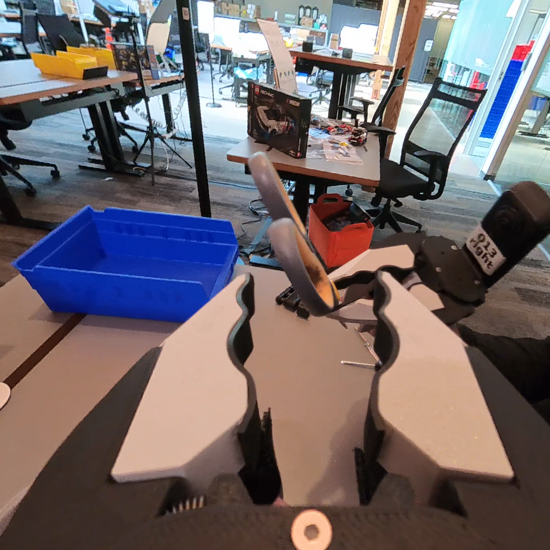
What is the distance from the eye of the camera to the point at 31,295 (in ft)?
2.09

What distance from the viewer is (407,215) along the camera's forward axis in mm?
2831

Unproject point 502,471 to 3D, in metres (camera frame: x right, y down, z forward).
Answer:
(0.043, 0.037, 0.052)

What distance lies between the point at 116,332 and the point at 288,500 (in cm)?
38.3

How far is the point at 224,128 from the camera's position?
4664 millimetres

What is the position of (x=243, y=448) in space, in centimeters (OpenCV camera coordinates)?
(-0.6, 3.9, 7.0)

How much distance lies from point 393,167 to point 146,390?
8.515 ft

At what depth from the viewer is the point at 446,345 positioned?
84 mm

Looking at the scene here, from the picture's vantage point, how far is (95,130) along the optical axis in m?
2.96

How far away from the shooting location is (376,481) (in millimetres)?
350

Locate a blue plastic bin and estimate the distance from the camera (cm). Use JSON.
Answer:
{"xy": [129, 261], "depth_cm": 73.2}

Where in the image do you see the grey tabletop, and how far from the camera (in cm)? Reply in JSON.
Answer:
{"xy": [304, 382], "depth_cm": 48.4}

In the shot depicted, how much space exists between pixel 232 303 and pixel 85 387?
1.522 feet

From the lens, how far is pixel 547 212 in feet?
0.69

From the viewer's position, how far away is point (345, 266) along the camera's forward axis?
0.26 meters
